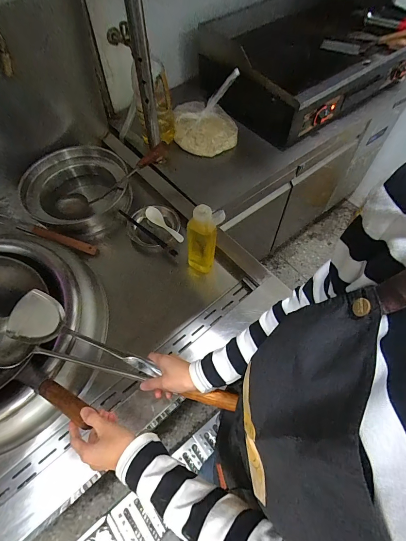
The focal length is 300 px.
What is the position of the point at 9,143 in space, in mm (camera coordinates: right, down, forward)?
(-715, -472, 1100)

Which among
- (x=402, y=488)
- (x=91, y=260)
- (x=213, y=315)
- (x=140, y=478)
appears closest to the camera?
(x=402, y=488)

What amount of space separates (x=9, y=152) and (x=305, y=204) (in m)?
1.424

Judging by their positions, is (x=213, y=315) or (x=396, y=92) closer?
(x=213, y=315)

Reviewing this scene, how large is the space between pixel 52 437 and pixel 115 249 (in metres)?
0.479

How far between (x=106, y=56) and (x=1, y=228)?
0.631 m

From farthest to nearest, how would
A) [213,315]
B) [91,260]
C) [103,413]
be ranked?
1. [91,260]
2. [213,315]
3. [103,413]

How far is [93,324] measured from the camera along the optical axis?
70.0 centimetres

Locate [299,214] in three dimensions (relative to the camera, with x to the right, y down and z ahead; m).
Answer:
(0.566, -0.327, 1.745)

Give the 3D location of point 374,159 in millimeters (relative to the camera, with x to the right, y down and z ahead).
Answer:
(910, -588, 1575)

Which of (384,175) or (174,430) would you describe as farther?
(384,175)

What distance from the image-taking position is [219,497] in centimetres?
36.4

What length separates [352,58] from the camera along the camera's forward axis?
1019mm

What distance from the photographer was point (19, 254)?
0.720 meters

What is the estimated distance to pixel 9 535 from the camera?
50.0 centimetres

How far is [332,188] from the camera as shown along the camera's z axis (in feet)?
5.365

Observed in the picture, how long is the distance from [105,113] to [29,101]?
0.261 meters

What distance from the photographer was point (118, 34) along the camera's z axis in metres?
0.897

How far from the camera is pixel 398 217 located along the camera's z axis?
0.216 m

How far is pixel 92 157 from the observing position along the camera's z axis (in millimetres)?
922

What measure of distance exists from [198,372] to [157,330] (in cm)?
27.4

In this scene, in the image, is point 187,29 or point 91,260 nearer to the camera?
point 91,260

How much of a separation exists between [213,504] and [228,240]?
559 mm
